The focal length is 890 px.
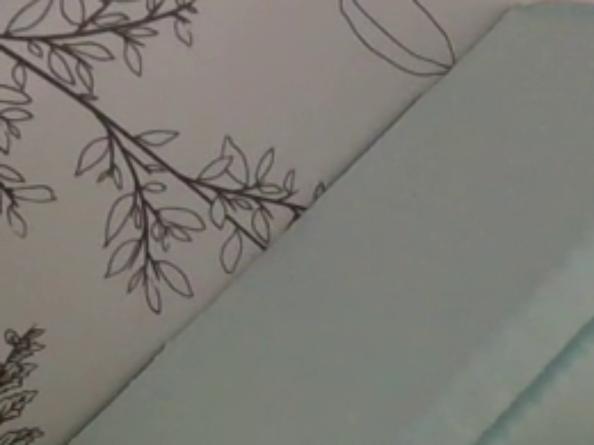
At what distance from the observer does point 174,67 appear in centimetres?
9.7

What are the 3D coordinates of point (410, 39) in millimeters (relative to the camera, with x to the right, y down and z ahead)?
(14, -23, 110)

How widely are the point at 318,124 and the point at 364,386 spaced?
0.039 m

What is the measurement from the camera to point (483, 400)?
0.252ft

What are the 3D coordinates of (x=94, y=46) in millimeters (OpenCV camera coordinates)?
(-21, -19, 92)

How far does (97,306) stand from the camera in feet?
0.335

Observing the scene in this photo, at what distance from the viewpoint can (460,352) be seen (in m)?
0.077

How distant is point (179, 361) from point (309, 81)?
0.119ft

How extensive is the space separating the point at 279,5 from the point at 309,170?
21 millimetres

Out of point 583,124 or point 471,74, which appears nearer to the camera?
point 583,124

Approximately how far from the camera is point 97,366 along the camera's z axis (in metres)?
0.105

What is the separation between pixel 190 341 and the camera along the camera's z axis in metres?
0.105

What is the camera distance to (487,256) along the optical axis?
0.083 m

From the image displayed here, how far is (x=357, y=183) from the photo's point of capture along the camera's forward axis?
10.6 centimetres

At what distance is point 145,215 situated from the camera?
10.1 centimetres

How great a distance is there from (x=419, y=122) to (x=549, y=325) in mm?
37

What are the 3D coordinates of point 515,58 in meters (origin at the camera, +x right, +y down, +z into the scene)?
(0.026, -0.019, 0.105)

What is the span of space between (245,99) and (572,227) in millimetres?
41

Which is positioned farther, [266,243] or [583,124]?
[266,243]

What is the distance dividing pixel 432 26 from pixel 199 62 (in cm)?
3.1
